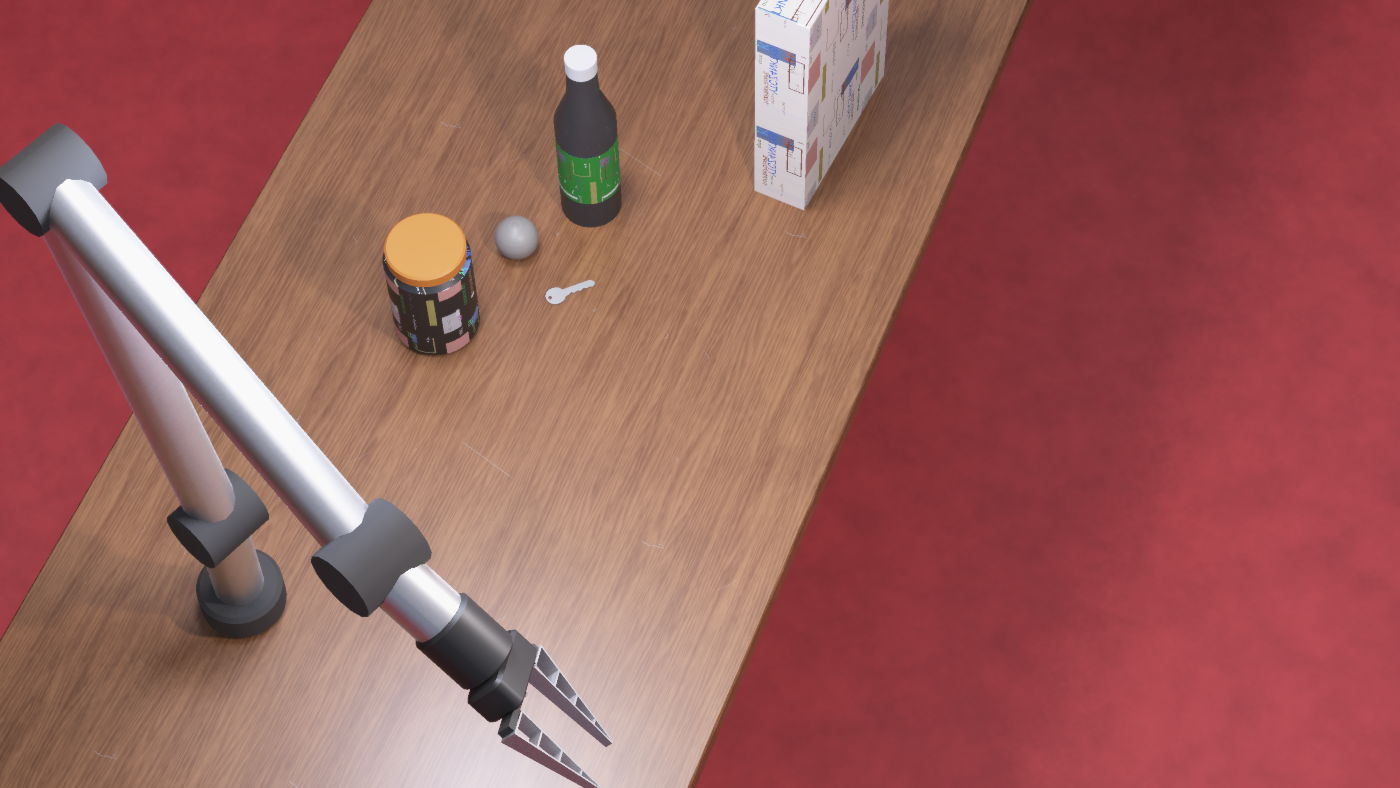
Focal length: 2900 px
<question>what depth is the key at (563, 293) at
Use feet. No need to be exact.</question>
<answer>9 ft</answer>
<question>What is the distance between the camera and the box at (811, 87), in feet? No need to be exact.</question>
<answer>9 ft</answer>
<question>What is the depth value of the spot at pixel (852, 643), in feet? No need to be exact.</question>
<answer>12 ft</answer>
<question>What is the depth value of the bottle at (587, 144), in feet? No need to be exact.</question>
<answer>9 ft</answer>
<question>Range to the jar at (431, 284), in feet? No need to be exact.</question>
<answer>9 ft</answer>
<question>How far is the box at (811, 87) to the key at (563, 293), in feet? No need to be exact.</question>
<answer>1 ft</answer>
